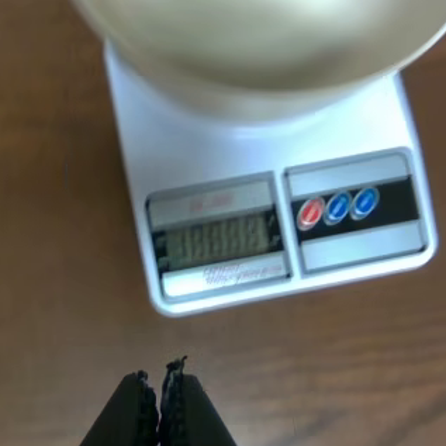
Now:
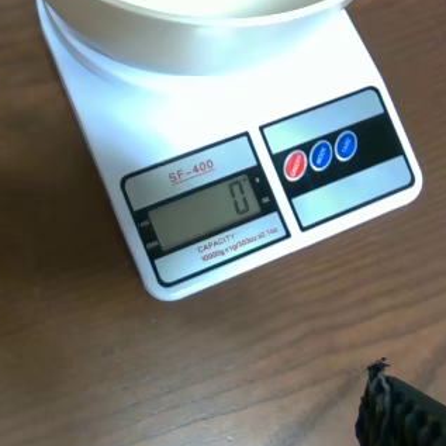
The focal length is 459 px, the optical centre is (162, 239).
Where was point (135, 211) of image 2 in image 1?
[153, 227]
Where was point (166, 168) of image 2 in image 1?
[189, 194]
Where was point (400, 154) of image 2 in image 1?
[416, 218]
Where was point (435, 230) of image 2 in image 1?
[440, 297]
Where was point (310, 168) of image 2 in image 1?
[325, 216]
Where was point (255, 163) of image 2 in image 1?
[271, 203]
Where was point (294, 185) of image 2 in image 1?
[307, 229]
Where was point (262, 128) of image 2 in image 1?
[286, 171]
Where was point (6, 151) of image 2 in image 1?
[55, 152]
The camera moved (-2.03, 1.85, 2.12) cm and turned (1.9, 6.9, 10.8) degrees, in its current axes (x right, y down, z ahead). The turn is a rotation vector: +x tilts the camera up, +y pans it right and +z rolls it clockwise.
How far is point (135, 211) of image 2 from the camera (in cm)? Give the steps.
In image 1: (153, 227)
Lens distortion: small
Corrected for the turn = (153, 227) rotated by (-1.9, -6.9, -10.8) degrees = (97, 249)
Parallax in x = 97 − 135 = -38 px
Pixels from centre = 97 − 162 = -65 px
Depth = (focal length × move right − pixels from centre × move ahead) / parallax = (459 × (-2.03) − (-65) × 2.12) / (-38) = (-931.77 − (-137.8)) / (-38) = -793.97 / (-38) = 20.9 cm
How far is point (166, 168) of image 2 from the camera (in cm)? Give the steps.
In image 1: (189, 194)
Lens distortion: small
Corrected for the turn = (189, 194) rotated by (-1.9, -6.9, -10.8) degrees = (127, 210)
Parallax in y = 210 − 168 = 42 px
Pixels from centre = 210 − 239 = -29 px
Depth = (focal length × move down − pixels from centre × move ahead) / parallax = (459 × 1.85 − (-29) × 2.12) / 42 = (849.15 − (-61.48)) / 42 = 910.63 / 42 = 21.7 cm
